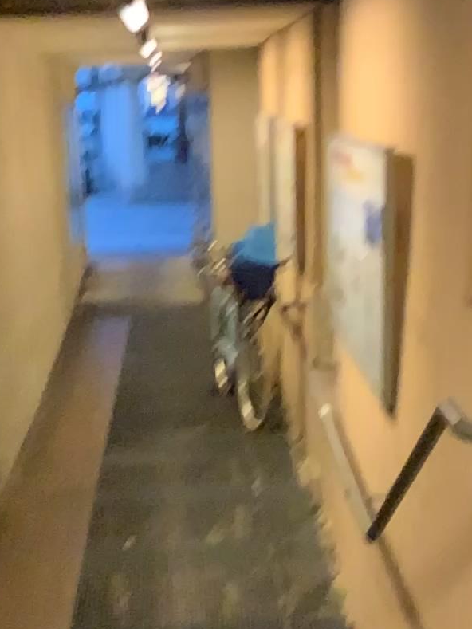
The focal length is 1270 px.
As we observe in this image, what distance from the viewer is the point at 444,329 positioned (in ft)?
11.9

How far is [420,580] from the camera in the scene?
385cm

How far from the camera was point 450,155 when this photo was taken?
3.65 meters

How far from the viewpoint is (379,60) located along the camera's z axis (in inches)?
178

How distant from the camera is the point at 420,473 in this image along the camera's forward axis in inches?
149
